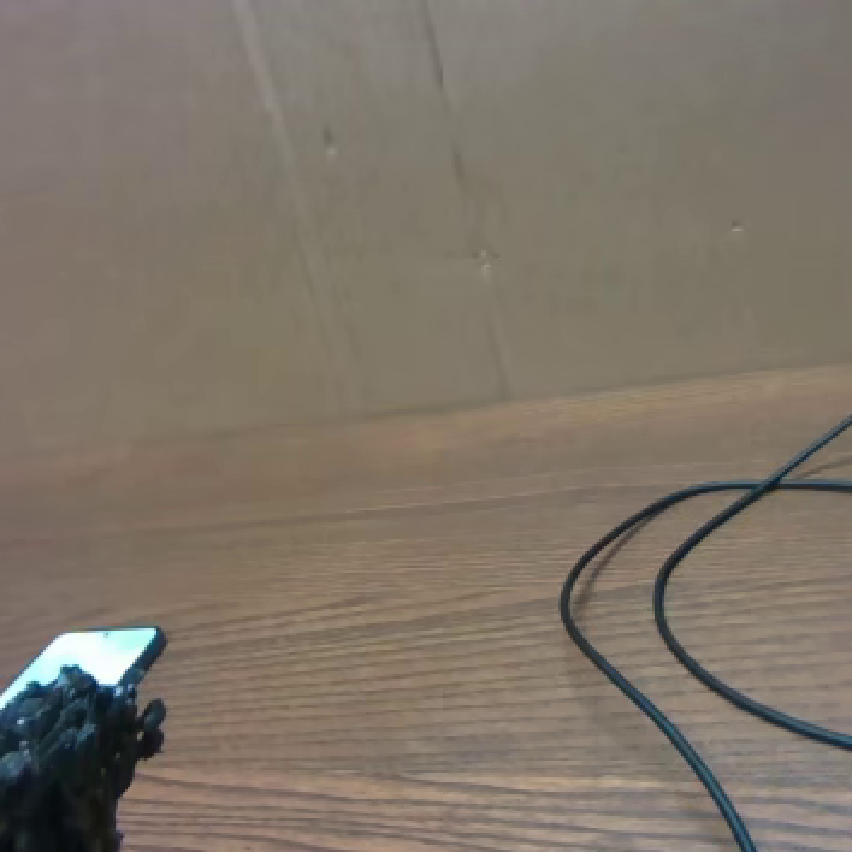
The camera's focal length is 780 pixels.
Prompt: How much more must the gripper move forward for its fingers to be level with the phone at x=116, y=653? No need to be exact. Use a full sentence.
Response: The phone at x=116, y=653 lies ahead of the gripper tips, along the gripper axis, by 27 centimetres.

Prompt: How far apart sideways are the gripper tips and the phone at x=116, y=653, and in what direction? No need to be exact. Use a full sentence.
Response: The left/right displacement of the phone at x=116, y=653 relative to the tool tip is 22 centimetres to the left.

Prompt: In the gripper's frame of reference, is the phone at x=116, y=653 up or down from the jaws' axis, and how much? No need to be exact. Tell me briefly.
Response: You'd move 22 centimetres down.

